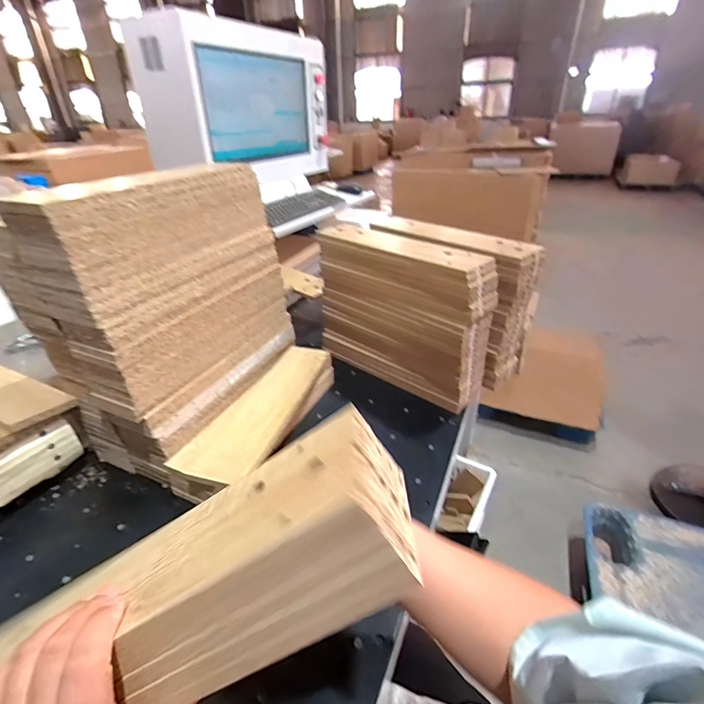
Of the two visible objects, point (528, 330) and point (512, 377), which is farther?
point (512, 377)

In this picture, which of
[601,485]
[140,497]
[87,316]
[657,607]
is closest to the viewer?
[87,316]

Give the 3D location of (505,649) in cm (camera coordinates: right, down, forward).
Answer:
(12.8, 24.8, 33.3)

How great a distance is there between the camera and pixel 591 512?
147.4 cm

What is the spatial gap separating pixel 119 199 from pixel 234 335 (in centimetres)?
27.8

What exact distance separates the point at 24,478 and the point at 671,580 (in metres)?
1.687

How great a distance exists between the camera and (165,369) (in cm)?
58.4

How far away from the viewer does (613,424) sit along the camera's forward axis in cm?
186.1

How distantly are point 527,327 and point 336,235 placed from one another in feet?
5.235

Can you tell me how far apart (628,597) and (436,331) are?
43.36 inches

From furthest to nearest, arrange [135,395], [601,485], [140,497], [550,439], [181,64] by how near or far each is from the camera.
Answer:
[550,439], [601,485], [181,64], [140,497], [135,395]

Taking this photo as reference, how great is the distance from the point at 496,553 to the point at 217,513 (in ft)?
4.860

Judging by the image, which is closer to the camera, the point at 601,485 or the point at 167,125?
the point at 167,125

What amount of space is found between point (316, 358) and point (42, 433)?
46.7 cm

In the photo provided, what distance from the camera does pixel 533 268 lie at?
0.712 meters

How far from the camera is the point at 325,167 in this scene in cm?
146.9

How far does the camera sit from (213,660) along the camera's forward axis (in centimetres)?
21.5

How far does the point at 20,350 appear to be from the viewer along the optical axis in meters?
0.801

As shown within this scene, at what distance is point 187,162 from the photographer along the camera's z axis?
106.0cm

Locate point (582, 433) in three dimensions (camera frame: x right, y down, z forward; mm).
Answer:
(1106, 390, 1915)

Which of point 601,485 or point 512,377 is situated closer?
point 601,485

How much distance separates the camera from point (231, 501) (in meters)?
0.262

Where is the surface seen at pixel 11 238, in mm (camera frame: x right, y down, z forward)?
(-396, -132, 465)
